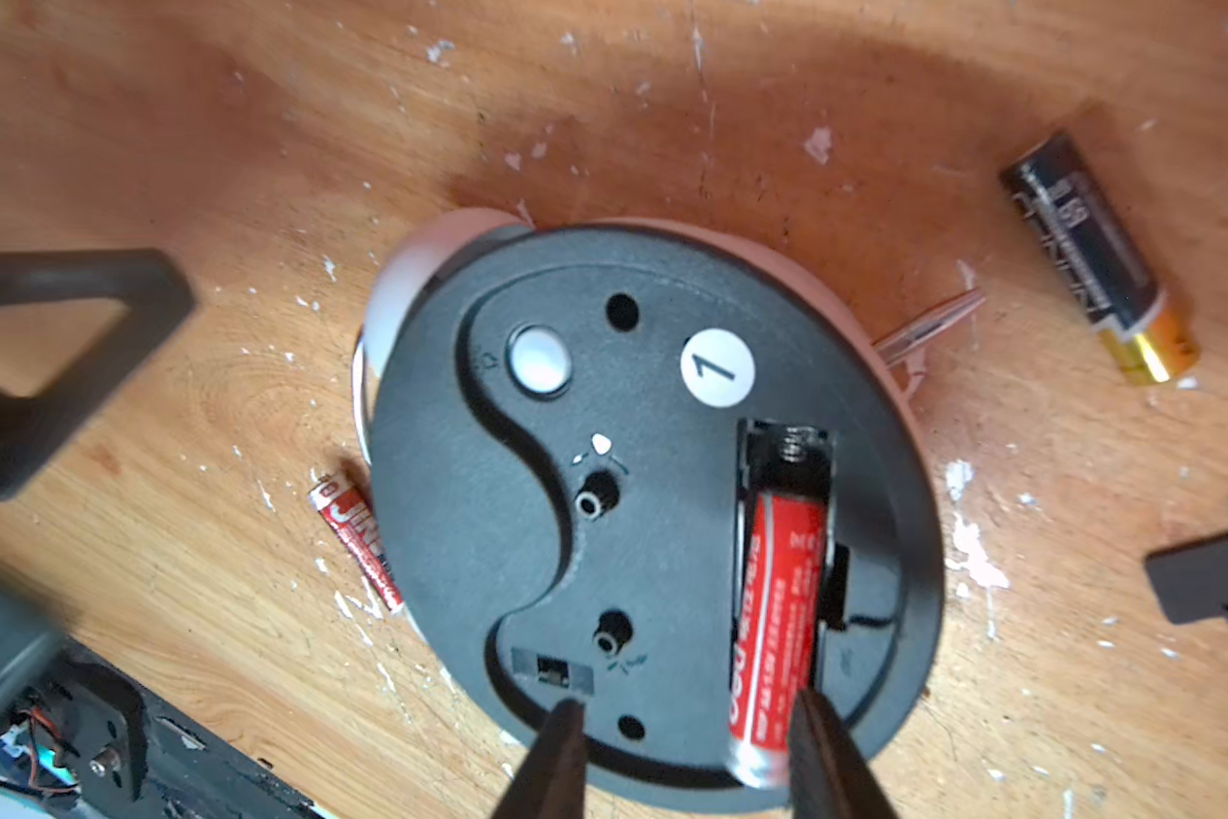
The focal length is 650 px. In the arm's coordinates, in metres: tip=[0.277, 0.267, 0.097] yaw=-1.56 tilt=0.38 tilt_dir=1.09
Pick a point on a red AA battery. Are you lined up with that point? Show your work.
Red AA battery: pixel (787, 547)
Spot straight below the gripper: (744, 624)
Gap right in the image ≈ 0.006 m
Gap up in the image ≈ 0.014 m
Image right, in the arm's axes = (cos(yaw), sin(yaw)) = (cos(-1.56), sin(-1.56)) = (0.011, -1.000)
Image up, in the arm's axes = (-sin(yaw), cos(yaw)) = (1.000, 0.011)
Move = gap right · image right + gap up · image up = 0.006 · (0.011, -1.000) + 0.014 · (1.000, 0.011) = (0.014, -0.006) m
Goal = tip + move = (0.277, 0.267) + (0.014, -0.006) = (0.291, 0.261) m
Length of the move = √(0.014² + (-0.006)²) = 0.015 m
Lined up (within 0.02 m)? 0.015 < 0.02, so yes
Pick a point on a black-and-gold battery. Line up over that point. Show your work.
Black-and-gold battery: pixel (1053, 187)
Spot straight below the gripper: (744, 624)
Gap right in the image ≈ 0.046 m
Gap up in the image ≈ 0.071 m
Image right, in the arm's axes = (cos(yaw), sin(yaw)) = (cos(-1.56), sin(-1.56)) = (0.011, -1.000)
Image up, in the arm's axes = (-sin(yaw), cos(yaw)) = (1.000, 0.011)
Move = gap right · image right + gap up · image up = 0.046 · (0.011, -1.000) + 0.071 · (1.000, 0.011) = (0.072, -0.045) m
Goal = tip + move = (0.277, 0.267) + (0.072, -0.045) = (0.349, 0.222) m
Length of the move = √(0.072² + (-0.045)²) = 0.085 m
Already lined up (within 0.02 m)? 0.085 ≥ 0.02, so no
